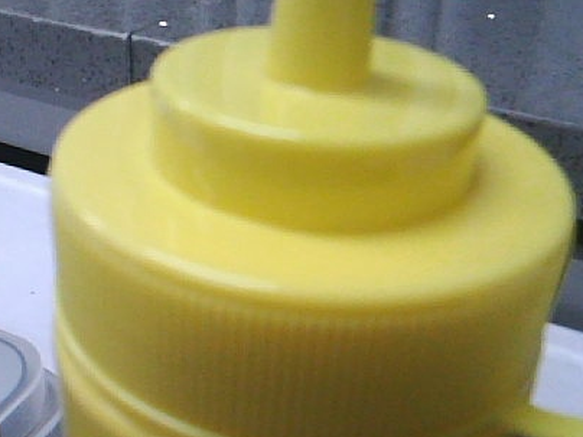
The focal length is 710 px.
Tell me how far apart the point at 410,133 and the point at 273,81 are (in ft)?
0.05

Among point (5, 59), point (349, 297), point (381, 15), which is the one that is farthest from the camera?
point (381, 15)

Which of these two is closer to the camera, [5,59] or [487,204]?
[487,204]

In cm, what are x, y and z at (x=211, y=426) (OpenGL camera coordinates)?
(-0.8, -2.0, -6.6)

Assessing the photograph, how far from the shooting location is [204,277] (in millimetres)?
61

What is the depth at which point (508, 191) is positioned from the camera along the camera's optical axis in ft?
0.29

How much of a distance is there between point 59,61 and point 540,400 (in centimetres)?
28.3

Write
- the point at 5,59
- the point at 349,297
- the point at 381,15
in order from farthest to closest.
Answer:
the point at 381,15
the point at 5,59
the point at 349,297

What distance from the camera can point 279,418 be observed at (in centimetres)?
6.4

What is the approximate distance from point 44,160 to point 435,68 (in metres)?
0.39

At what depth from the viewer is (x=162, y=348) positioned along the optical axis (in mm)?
65

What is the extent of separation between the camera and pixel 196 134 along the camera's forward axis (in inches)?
2.69

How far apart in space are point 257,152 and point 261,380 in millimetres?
21

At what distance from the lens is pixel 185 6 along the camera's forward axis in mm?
413

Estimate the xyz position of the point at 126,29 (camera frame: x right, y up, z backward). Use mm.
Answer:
(-84, 96, -362)

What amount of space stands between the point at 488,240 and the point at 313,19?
0.094ft

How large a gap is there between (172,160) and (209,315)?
18 mm

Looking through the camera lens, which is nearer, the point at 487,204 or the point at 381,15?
the point at 487,204

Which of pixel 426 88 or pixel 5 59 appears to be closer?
pixel 426 88

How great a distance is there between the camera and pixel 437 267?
0.214ft

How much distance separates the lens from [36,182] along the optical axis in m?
0.42

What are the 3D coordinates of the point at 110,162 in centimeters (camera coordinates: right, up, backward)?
(-2.0, 0.6, -7.6)

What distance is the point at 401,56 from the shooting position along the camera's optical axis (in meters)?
0.09
